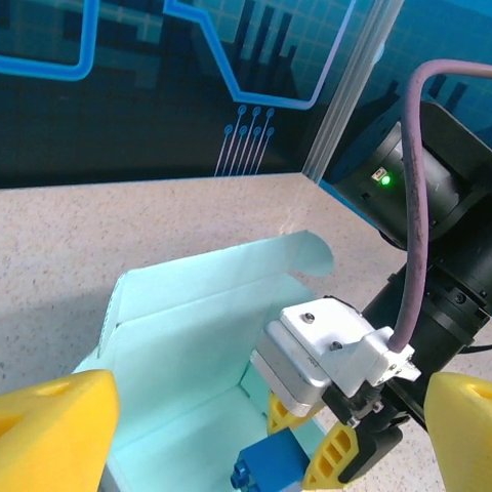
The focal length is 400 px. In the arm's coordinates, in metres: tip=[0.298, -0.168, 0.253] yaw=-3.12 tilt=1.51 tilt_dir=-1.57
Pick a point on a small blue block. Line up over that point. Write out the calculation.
Small blue block: at (273, 465)
Where the gripper would land: below the image
Error right in the image ~ 0.058 m
Error up in the image ~ 0.079 m
Image right, in the arm's axes = (cos(yaw), sin(yaw)) = (cos(-3.12), sin(-3.12)) = (-1.000, -0.022)
Image up, in the arm's axes = (-sin(yaw), cos(yaw)) = (0.022, -1.000)
Move = error right * image right + error up * image up = 0.058 * (-1.000, -0.022) + 0.079 * (0.022, -1.000) = (-0.056, -0.080) m
New position = tip + move = (0.298, -0.168) + (-0.056, -0.080) = (0.242, -0.248) m
Distance to move = sqrt((-0.056)**2 + (-0.080)**2) = 0.098 m
Lined up before moving (within 0.02 m)? 0.098 >= 0.02, so no
